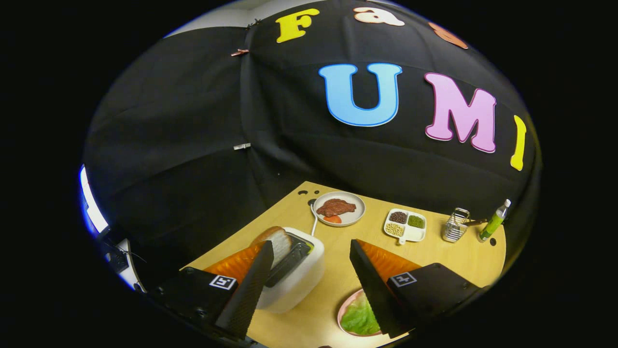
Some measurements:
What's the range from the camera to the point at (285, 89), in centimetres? Maybe 65.4 centimetres.
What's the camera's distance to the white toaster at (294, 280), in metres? It's 0.210 metres away.
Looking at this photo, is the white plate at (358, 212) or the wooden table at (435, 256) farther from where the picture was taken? The white plate is deeper.
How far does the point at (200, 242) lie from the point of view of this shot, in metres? Depth: 0.710 metres.
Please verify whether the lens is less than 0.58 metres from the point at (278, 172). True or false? False.
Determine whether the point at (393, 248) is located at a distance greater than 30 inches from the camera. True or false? False.
